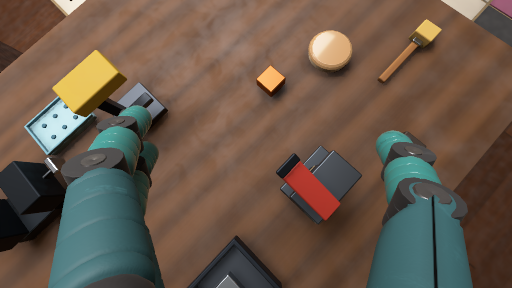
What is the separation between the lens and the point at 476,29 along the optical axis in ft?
1.004

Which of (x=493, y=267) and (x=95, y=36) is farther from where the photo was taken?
(x=493, y=267)

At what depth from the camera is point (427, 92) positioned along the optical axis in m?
0.294

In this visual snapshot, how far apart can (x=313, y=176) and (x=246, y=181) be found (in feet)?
0.348

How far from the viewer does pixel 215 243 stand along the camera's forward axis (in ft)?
0.899

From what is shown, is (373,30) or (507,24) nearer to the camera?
(373,30)

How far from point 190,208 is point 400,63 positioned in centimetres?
34.9

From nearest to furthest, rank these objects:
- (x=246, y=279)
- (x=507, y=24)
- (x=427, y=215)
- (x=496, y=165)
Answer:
1. (x=427, y=215)
2. (x=246, y=279)
3. (x=496, y=165)
4. (x=507, y=24)

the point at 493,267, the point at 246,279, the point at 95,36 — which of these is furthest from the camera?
the point at 493,267

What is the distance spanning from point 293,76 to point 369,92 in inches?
4.26

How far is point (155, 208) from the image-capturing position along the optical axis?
0.939 feet

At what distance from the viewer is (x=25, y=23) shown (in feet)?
4.438

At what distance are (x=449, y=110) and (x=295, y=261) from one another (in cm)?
28.7

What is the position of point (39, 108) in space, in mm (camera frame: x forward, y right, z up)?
(323, -328, 54)

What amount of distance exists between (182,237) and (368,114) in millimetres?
299

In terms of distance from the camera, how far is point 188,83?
31.6cm

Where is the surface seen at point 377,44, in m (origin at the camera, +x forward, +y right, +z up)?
(0.311, 0.177, 0.145)

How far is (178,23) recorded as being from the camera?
336 mm

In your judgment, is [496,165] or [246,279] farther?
[496,165]

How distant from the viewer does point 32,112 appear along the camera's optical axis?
322 millimetres

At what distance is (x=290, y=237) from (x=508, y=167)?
55.63 inches

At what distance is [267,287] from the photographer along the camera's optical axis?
0.254 meters

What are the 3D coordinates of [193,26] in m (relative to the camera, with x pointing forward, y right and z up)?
(0.333, -0.098, 0.184)
